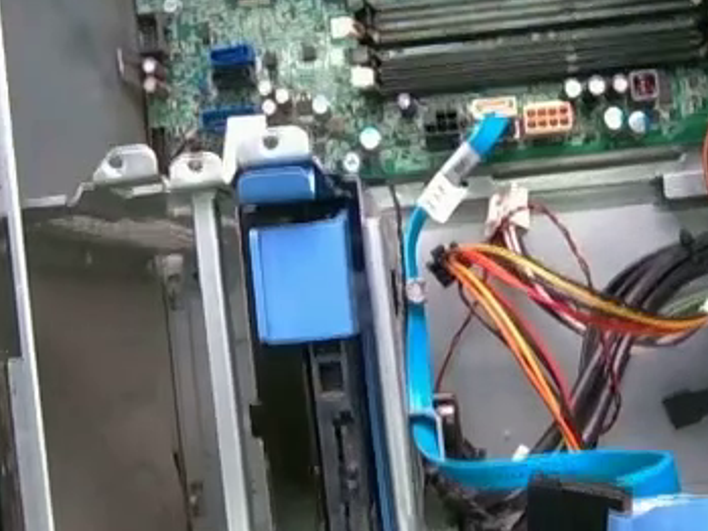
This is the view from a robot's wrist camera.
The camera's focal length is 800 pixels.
**Question:** What is the depth value of the spot at pixel <222, 33>? Give it in cm. Reply in plain English.
**Answer:** The camera is 33.6 cm from the spot at pixel <222, 33>.

**Question:** Is distance camera to the spot at pixel <230, 201> smaller than 30 cm? (yes/no)
**Answer:** Yes.

**Question:** how far away is the spot at pixel <222, 33> from the spot at pixel <597, 311>
Give it in cm. Reply in plain English.
**Answer:** Somewhere around 18.8 cm.

**Question:** Give me the range from the camera to the spot at pixel <619, 106>. Give it in cm. Reply in plain English.
**Answer:** About 31.5 cm from the camera.

**Question:** Please tell me the depth of the spot at pixel <597, 311> as seen from the camera. Give it in cm. Reply in plain English.
**Answer:** Roughly 26.2 cm from the viewpoint.

**Question:** Find the distance between the spot at pixel <240, 351> and the camera. Give it in cm. Reply in plain English.
**Answer:** I'd estimate 19.5 cm.

**Question:** what is distance between the spot at pixel <230, 201> and the spot at pixel <240, 351>
Give it in cm. Reply in plain English.
**Answer:** Roughly 3.6 cm.

**Question:** Looking at this photo, what's the depth of the spot at pixel <508, 53>? Give it in cm. Reply in plain English.
**Answer:** About 31.7 cm.

